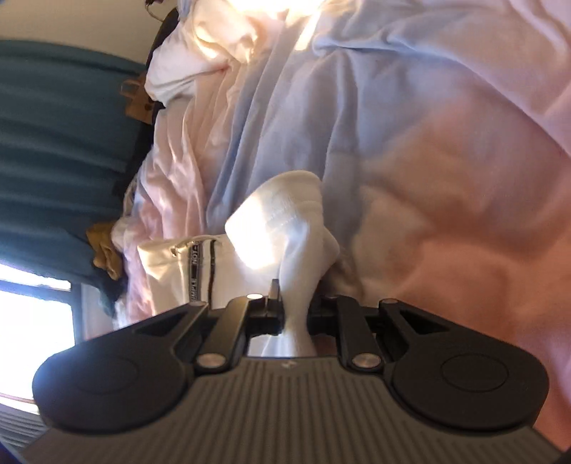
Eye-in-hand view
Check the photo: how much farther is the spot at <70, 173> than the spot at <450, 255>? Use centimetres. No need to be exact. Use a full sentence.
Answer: The depth of the spot at <70, 173> minus the depth of the spot at <450, 255> comes out to 103 cm.
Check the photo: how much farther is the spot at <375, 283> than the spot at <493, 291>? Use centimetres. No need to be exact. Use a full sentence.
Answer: The depth of the spot at <375, 283> minus the depth of the spot at <493, 291> comes out to 5 cm.
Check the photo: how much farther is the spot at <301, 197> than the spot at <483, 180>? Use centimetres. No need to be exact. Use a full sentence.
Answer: The depth of the spot at <301, 197> minus the depth of the spot at <483, 180> comes out to 4 cm.
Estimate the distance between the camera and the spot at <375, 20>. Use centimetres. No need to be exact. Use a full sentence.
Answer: In camera coordinates, the spot at <375, 20> has a depth of 14 cm.
